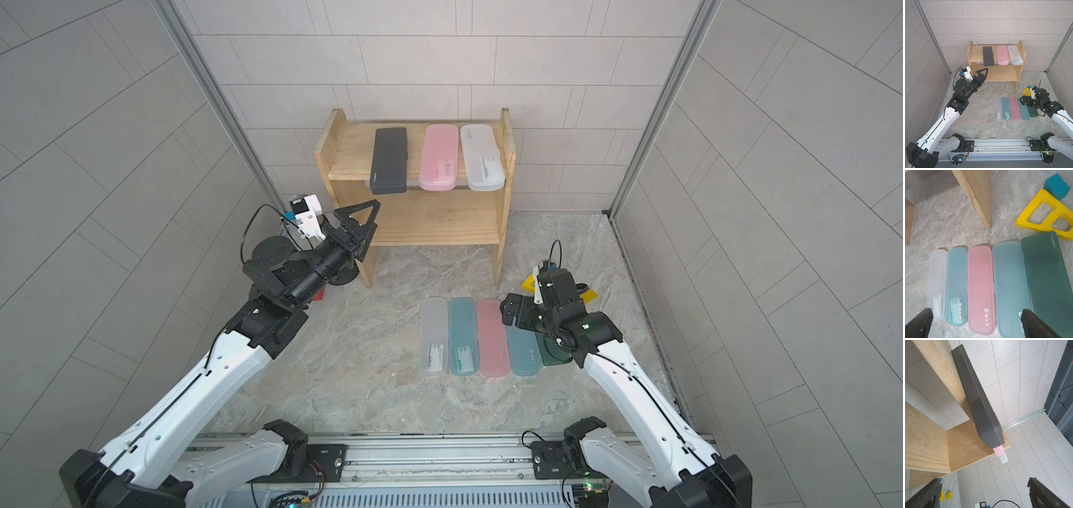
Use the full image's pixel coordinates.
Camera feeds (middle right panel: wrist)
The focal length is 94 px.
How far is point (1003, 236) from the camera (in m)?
0.271
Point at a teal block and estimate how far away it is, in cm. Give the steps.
Position in the image: (1057, 185)
Opposite edges: (1048, 178), (1064, 197)
Size in pixels = √((1064 - 1048)² + (197 - 178)²) = 25 px
Physical size ≈ 5.5 cm
Distance = focal length × physical size / size in pixels = 94 × 5.5 / 25 = 20.7 cm
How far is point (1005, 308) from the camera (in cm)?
22.7
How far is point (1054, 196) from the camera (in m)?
0.222
